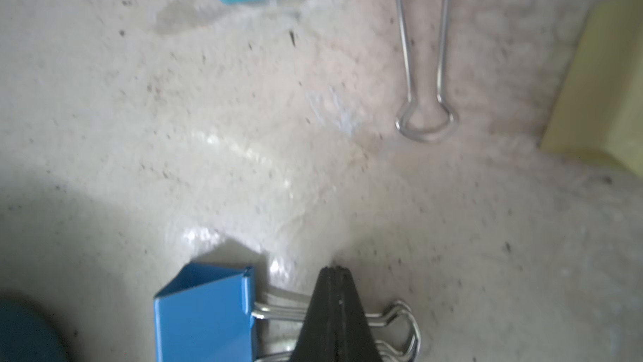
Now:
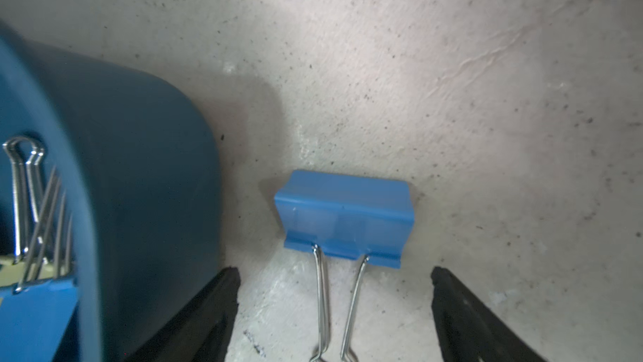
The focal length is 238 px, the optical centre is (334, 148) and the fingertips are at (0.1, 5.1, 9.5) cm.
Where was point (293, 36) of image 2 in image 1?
[125, 227]
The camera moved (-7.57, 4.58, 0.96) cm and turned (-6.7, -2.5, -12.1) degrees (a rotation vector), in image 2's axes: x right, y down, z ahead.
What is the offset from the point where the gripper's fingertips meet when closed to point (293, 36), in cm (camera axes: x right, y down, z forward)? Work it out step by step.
In image 1: (125, 227)
Lens distortion: small
Without the rotation = (125, 227) rotated by (6.7, 2.5, 12.1) degrees = (138, 154)
Parallax in x = 138 - 293 = -155 px
Pixels from centre = 138 - 334 = -196 px
Depth = (focal length * move right - pixels from centre * move ahead) / parallax = (238 * (-7.57) - (-196) * 0.96) / (-155) = (-1801.66 - (-188.16)) / (-155) = -1613.5 / (-155) = 10.4 cm
Right of the camera: about -1.8 cm
Down from the camera: about -4.6 cm
From the fingertips = (right, down, depth) - fingertips = (-1.8, -4.6, 10.4) - (0.1, 5.1, 9.5) = (-1.9, -9.7, 0.9) cm
Between the fingers? no
